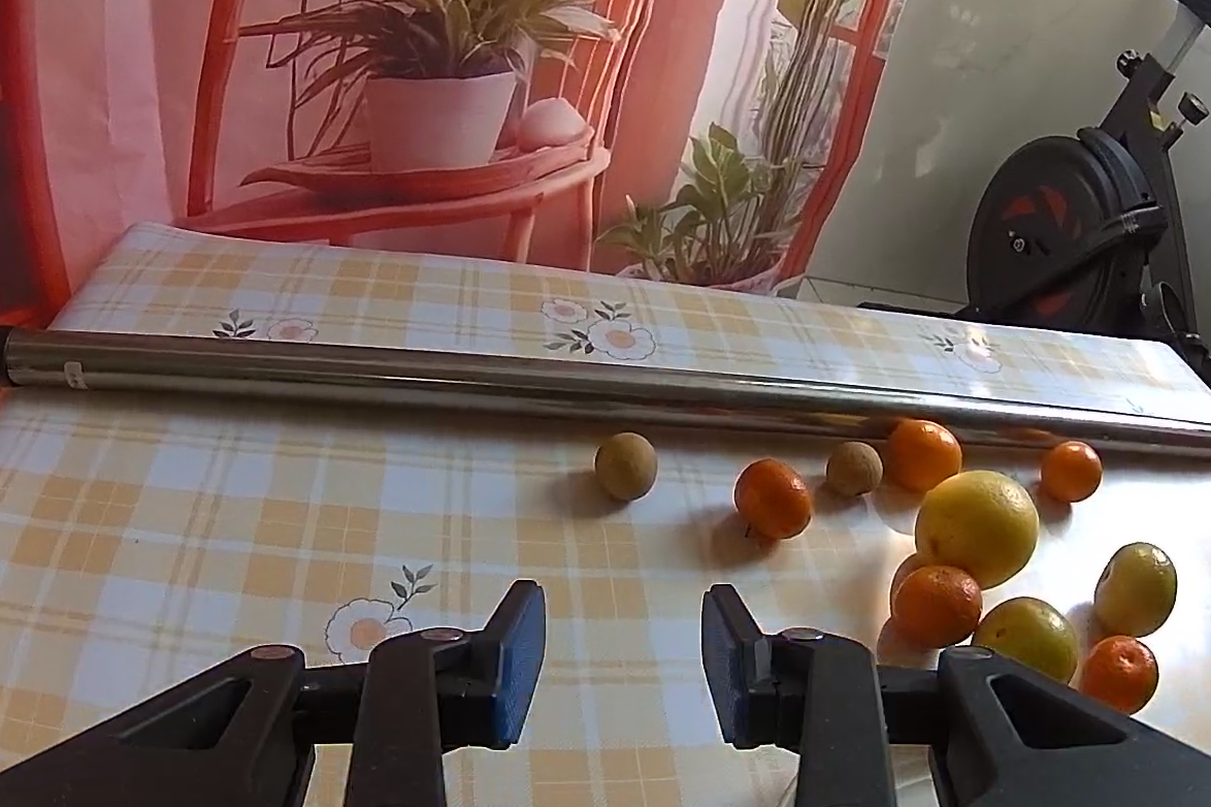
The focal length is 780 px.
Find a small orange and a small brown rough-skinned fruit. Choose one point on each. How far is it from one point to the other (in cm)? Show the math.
Small orange: at (774, 499), depth ≈ 32.1 cm
Small brown rough-skinned fruit: at (624, 466), depth ≈ 32.7 cm
Gap in the image plane ≈ 6.5 cm
Depth gap = 32.7 - 32.1 = 0.6 cm
Straight-line distance = √(gap in the image plane² + depth gap²) = √(6.5² + 0.6²) = 6.5 cm
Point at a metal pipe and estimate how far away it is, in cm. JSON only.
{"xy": [68, 359], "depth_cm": 29.9}
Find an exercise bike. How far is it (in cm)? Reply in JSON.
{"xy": [1077, 229], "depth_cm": 117.9}
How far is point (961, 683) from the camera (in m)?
0.084
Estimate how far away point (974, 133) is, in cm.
144.3
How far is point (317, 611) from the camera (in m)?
0.261
